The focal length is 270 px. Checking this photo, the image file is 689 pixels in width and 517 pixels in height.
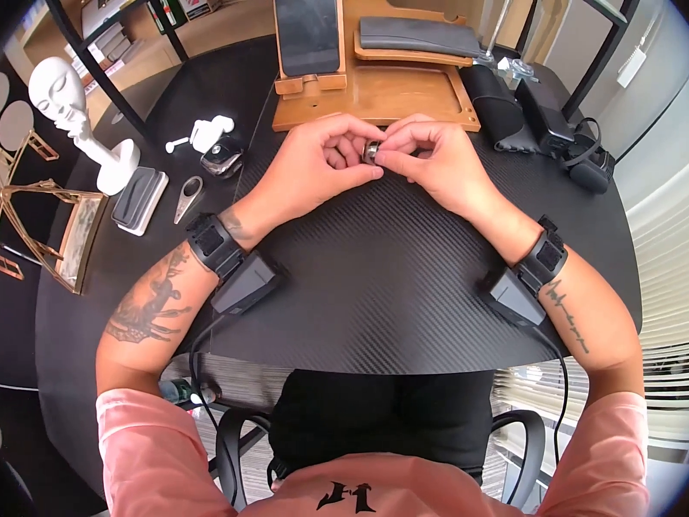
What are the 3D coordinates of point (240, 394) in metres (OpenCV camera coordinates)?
(-0.422, 0.549, 0.912)

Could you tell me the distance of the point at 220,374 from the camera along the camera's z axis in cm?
97.7

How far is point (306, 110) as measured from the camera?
309 millimetres

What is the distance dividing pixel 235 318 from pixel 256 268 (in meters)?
0.086

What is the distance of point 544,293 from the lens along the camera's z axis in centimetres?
20.0

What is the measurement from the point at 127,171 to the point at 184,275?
26.0cm

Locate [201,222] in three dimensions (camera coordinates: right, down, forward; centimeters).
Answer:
(-13.3, -3.3, 21.8)

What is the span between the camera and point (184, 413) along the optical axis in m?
0.203

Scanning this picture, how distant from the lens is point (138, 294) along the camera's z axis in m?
0.197

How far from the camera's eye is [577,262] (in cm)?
17.4

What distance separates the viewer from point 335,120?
8.47 inches

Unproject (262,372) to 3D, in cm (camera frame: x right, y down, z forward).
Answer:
(-34.3, 47.8, 100.1)

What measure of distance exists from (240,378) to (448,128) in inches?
44.36

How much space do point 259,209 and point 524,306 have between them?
25.5 centimetres

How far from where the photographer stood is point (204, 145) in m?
0.311

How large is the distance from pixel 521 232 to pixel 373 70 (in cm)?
31.7

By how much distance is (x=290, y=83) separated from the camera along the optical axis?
28.1cm

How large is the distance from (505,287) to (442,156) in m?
0.128
